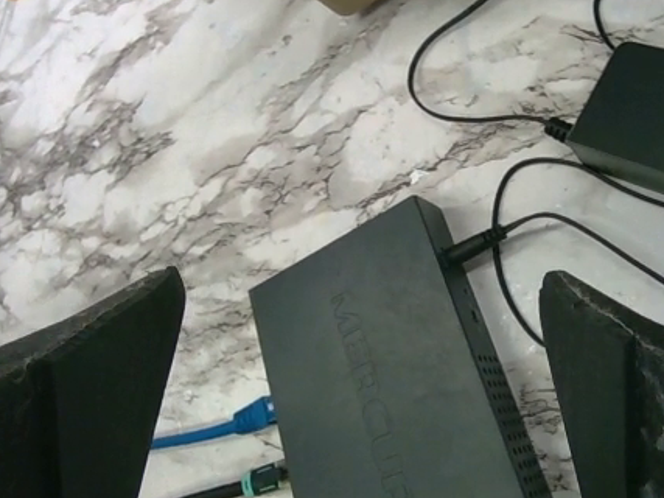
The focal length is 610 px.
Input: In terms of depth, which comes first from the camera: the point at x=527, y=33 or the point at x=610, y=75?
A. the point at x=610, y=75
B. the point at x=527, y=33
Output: A
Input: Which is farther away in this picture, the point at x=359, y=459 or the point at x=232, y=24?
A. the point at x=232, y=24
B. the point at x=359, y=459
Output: A
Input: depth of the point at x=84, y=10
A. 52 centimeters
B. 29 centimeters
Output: A
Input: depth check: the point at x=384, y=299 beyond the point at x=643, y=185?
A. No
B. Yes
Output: B
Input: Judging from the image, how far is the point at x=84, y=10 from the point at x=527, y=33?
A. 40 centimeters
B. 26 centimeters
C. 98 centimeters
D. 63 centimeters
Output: A
